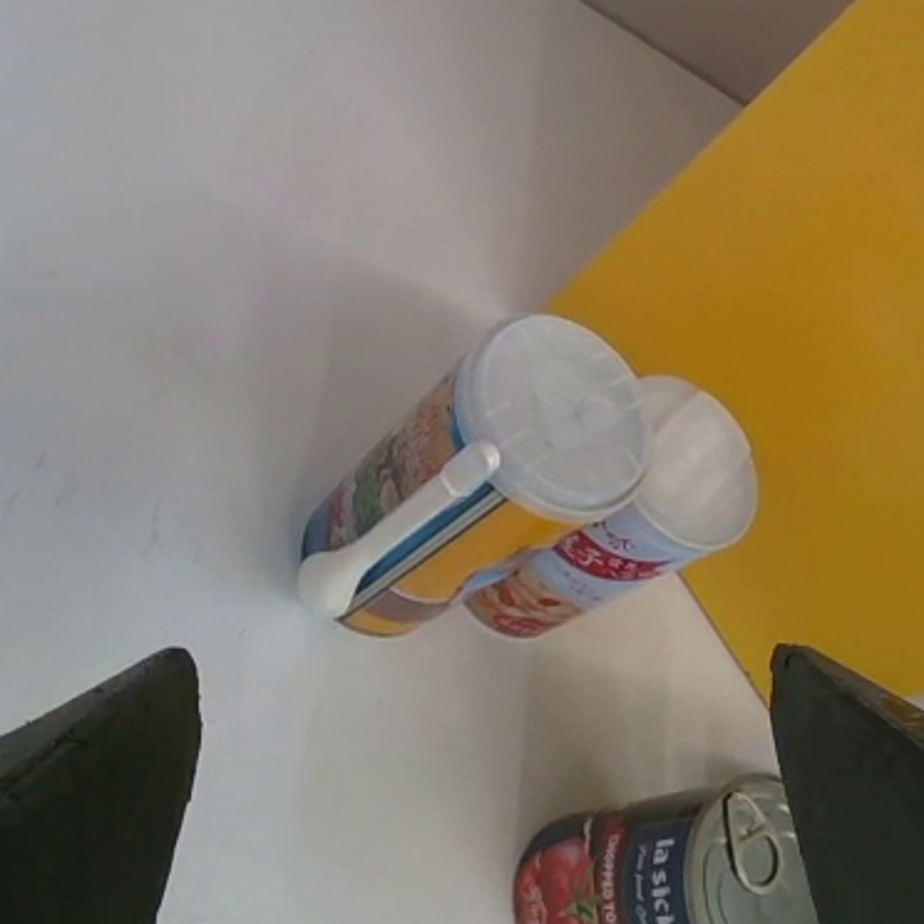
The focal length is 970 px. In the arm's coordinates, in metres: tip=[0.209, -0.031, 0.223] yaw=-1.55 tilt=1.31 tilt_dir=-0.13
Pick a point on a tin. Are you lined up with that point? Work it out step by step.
Tin: pixel (669, 897)
Spot straight below the gripper: (173, 826)
Error right in the picture ≈ 0.136 m
Error up in the picture ≈ -0.024 m
Picture right, in the arm's axes = (cos(yaw), sin(yaw)) = (cos(-1.55), sin(-1.55)) = (0.021, -1.000)
Picture up, in the arm's axes = (-sin(yaw), cos(yaw)) = (1.000, 0.021)
Move = error right × picture right + error up × picture up = 0.136 × (0.021, -1.000) + (-0.024) × (1.000, 0.021) = (-0.021, -0.137) m
Target = tip + move = (0.209, -0.031) + (-0.021, -0.137) = (0.188, -0.168) m
Length of the move = √((-0.021)² + (-0.137)²) = 0.139 m
Lined up (within 0.02 m)? 0.139 ≥ 0.02, so no
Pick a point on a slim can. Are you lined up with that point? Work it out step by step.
Slim can: pixel (691, 510)
Spot straight below the gripper: (173, 826)
Error right in the picture ≈ 0.136 m
Error up in the picture ≈ 0.100 m
Picture right, in the arm's axes = (cos(yaw), sin(yaw)) = (cos(-1.55), sin(-1.55)) = (0.021, -1.000)
Picture up, in the arm's axes = (-sin(yaw), cos(yaw)) = (1.000, 0.021)
Move = error right × picture right + error up × picture up = 0.136 × (0.021, -1.000) + 0.100 × (1.000, 0.021) = (0.103, -0.134) m
Target = tip + move = (0.209, -0.031) + (0.103, -0.134) = (0.312, -0.165) m
Length of the move = √(0.103² + (-0.134)²) = 0.169 m
Lined up (within 0.02 m)? 0.169 ≥ 0.02, so no
